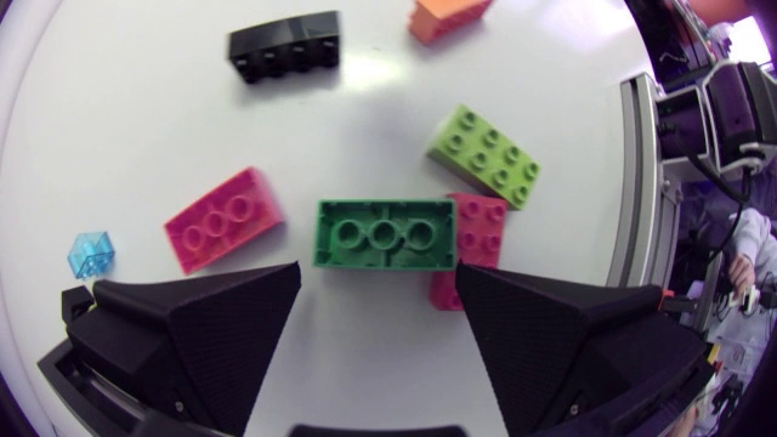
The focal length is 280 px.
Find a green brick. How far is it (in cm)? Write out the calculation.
Position in the image: (385, 234)
Endpoints: (384, 200), (384, 268)
Size in pixels = 268 - 200 = 68 px
Real size ≈ 3.0 cm
Depth = focal length * real size / size in pixels = 280 * 3.0 / 68 = 12.4 cm
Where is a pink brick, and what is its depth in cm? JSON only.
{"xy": [225, 219], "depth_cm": 12.4}
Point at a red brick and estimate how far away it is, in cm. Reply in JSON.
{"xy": [482, 231], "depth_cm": 13.6}
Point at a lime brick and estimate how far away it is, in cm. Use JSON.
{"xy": [486, 154], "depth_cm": 13.6}
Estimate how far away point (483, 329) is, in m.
0.09
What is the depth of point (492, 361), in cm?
7.7
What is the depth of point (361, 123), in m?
0.15
